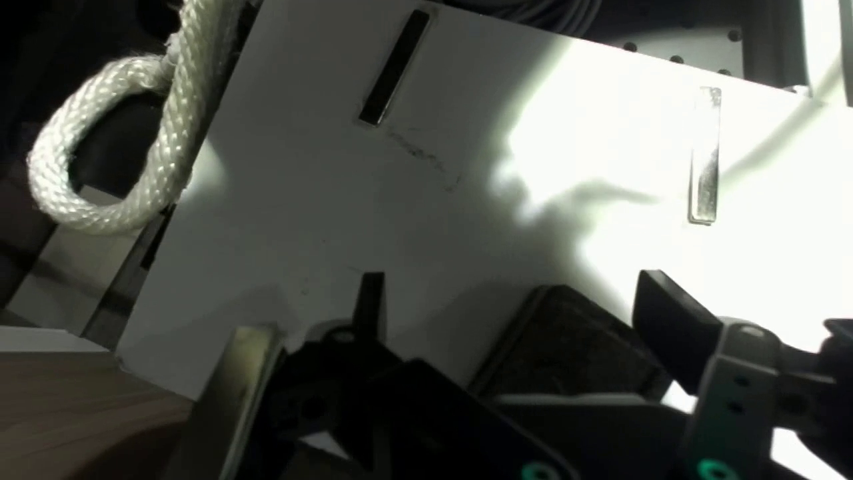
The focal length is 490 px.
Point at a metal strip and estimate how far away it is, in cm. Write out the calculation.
Position in the image: (706, 135)
Edges: (701, 224), (709, 86)
Apparent size = √((709 - 701)² + (224 - 86)²) = 138 px
True size ≈ 6.1 cm
Depth = focal length × true size / apparent size = 490 × 6.1 / 138 = 21.7 cm
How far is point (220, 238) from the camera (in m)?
0.214
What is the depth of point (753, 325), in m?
0.123
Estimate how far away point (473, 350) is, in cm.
19.4
